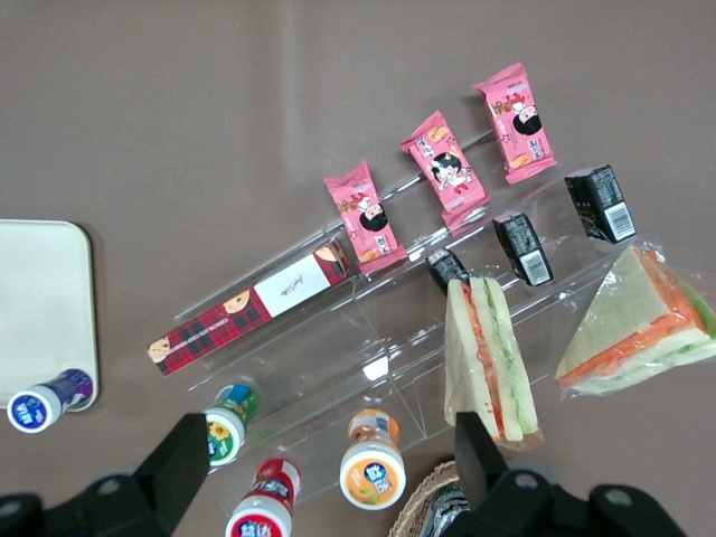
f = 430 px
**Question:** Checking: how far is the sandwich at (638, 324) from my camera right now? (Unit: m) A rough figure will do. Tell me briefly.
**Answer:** Close to 0.34 meters.

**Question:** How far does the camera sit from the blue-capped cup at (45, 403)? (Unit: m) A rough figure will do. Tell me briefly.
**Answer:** Roughly 0.52 meters.

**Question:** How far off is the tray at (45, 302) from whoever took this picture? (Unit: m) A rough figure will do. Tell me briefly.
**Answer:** Roughly 0.59 meters.

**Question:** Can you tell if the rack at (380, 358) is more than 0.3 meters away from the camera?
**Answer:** Yes

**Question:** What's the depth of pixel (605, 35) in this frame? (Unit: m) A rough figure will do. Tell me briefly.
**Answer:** Roughly 0.52 meters from the viewpoint.

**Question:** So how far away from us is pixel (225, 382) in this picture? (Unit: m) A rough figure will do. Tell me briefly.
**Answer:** 0.59 meters, roughly.

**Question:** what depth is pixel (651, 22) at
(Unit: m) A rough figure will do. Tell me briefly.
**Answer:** Looks like 0.51 meters.

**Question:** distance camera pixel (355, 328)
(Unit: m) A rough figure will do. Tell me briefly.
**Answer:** Around 0.57 meters.

